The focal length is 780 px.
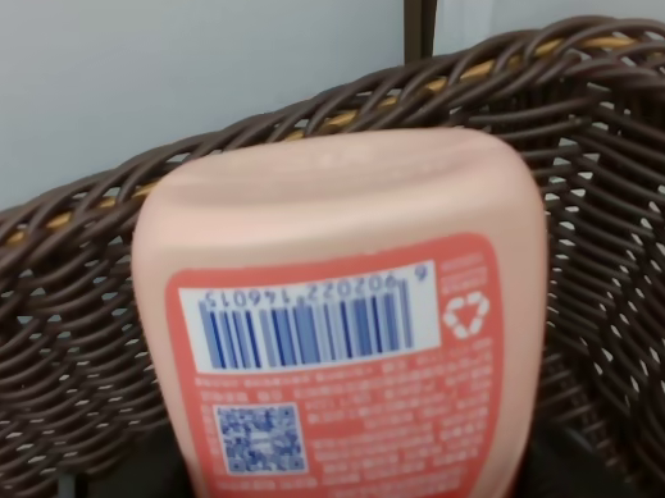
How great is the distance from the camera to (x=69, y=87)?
307 mm

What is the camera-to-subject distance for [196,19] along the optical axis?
30.7 cm

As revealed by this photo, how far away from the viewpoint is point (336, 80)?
331 millimetres

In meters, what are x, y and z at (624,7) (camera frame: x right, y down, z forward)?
(0.117, -0.097, 0.318)

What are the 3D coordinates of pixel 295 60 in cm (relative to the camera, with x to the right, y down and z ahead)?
(-1.5, -7.8, 32.4)

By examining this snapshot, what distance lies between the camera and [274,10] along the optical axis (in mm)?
313

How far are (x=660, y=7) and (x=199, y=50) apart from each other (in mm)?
186

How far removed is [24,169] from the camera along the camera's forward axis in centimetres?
31.7

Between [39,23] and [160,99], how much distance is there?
0.171 feet

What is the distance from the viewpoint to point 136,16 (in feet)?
0.99

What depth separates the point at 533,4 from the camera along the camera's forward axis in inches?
12.43

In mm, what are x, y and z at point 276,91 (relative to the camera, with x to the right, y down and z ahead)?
(-24, -66, 327)

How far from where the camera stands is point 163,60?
1.022 feet

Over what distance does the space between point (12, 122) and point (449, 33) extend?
179mm

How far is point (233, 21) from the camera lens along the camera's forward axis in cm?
31.1

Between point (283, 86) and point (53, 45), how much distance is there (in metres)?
0.09
